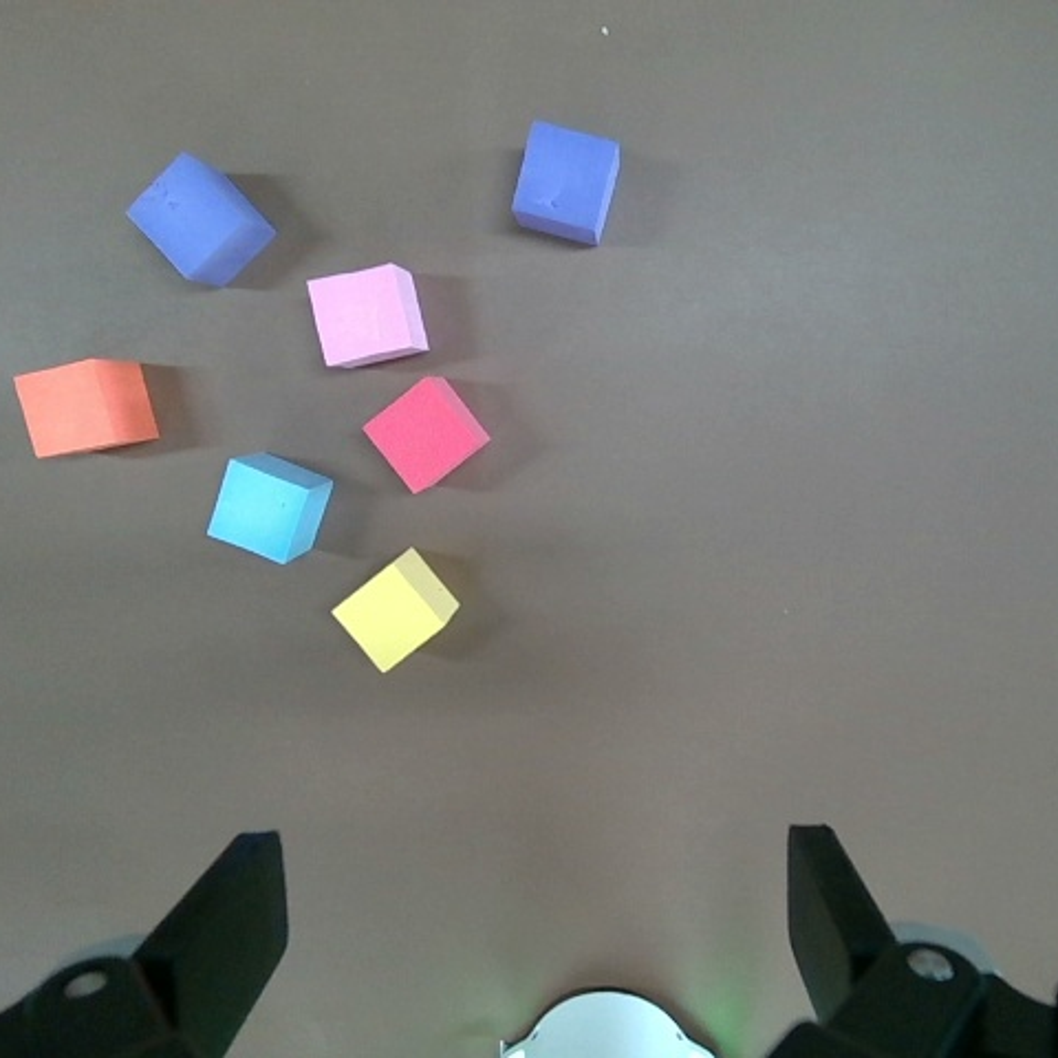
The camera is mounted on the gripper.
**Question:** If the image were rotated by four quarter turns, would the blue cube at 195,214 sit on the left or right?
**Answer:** left

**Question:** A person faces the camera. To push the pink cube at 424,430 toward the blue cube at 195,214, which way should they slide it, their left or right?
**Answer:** right

